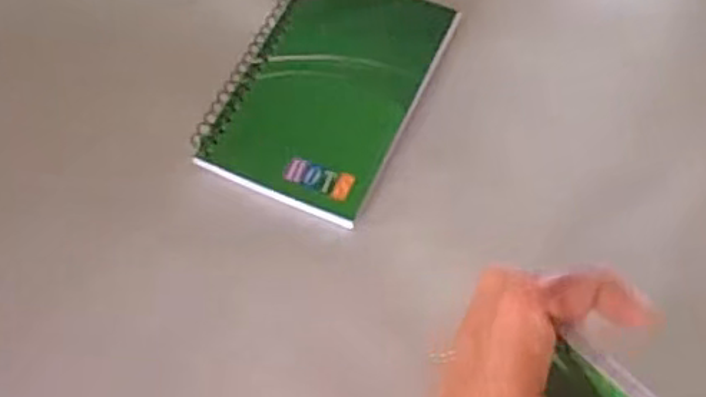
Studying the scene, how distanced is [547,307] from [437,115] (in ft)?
0.492

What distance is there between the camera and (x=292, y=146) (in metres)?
0.377

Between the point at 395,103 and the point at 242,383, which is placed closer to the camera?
the point at 242,383

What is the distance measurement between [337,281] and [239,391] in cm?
5.8

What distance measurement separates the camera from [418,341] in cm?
32.4

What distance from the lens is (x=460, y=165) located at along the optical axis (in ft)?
1.193

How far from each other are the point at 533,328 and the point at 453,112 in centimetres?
15.3

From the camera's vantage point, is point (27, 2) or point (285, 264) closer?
point (285, 264)

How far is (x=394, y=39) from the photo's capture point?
404mm

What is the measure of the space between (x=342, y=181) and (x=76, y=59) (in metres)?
0.166

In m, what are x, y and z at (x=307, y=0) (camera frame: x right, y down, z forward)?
(-0.023, -0.099, 0.414)

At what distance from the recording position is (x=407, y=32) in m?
0.406

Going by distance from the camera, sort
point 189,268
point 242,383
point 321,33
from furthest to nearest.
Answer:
point 321,33 > point 189,268 > point 242,383

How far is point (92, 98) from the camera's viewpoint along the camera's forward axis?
16.83 inches

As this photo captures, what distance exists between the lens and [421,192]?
360 millimetres

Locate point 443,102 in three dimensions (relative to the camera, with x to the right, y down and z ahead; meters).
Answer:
(0.042, -0.044, 0.382)

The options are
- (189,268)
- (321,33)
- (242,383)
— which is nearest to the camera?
(242,383)

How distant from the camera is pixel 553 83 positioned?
1.288ft

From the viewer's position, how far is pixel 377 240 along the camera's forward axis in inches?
13.88

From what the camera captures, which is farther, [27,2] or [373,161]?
[27,2]

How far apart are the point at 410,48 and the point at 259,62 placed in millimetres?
73

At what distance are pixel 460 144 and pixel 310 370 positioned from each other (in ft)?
0.395

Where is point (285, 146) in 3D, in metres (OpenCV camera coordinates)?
(-0.031, -0.023, 0.377)
